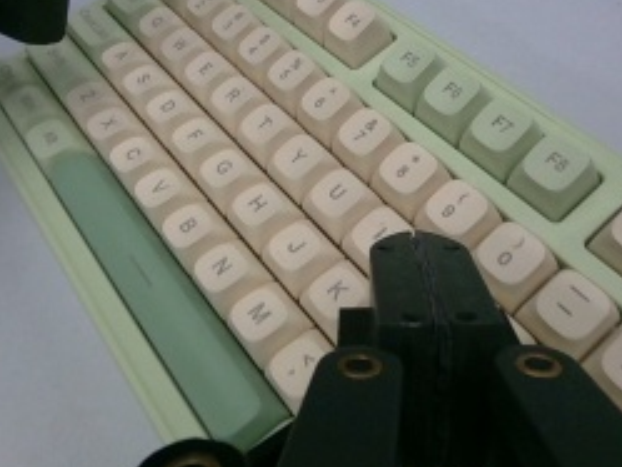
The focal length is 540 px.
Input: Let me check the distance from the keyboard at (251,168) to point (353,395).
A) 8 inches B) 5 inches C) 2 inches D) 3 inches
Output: B) 5 inches
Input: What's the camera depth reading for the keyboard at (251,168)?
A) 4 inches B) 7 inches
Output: B) 7 inches
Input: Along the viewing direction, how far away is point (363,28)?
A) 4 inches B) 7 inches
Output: B) 7 inches
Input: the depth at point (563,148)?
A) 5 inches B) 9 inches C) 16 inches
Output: A) 5 inches
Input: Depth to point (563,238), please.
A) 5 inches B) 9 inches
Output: A) 5 inches
